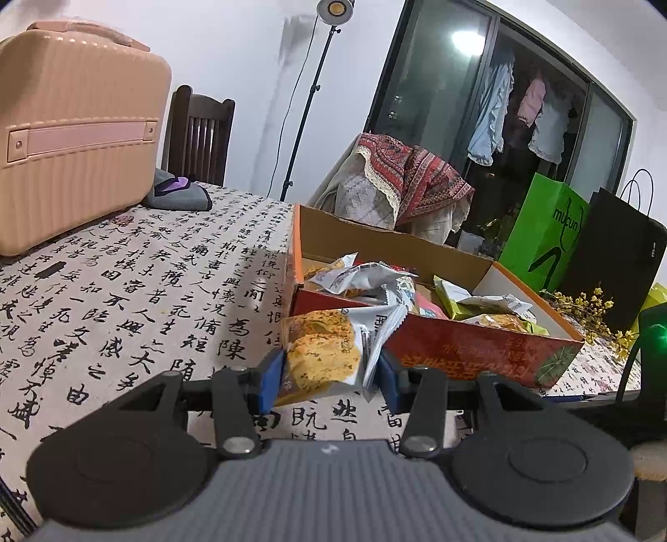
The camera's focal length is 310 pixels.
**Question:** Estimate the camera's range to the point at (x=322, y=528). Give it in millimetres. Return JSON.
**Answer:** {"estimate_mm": 38}

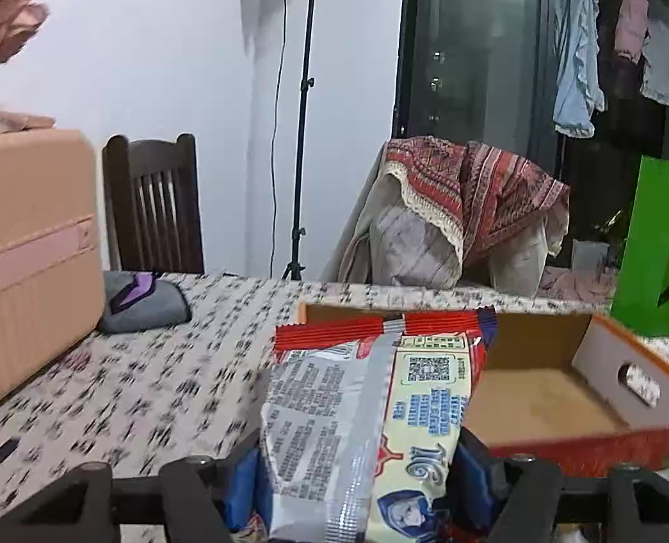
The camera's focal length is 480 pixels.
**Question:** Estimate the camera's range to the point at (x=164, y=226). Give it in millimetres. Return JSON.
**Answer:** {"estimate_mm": 1052}

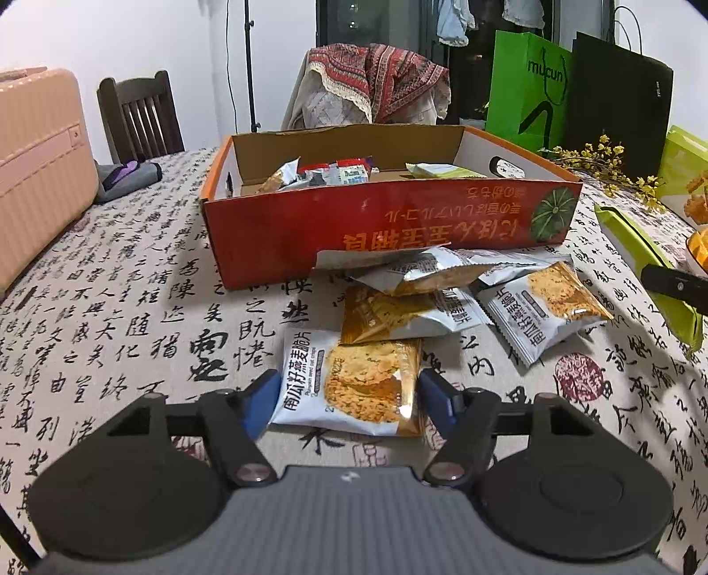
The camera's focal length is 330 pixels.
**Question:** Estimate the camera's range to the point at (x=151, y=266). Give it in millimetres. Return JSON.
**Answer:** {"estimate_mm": 253}

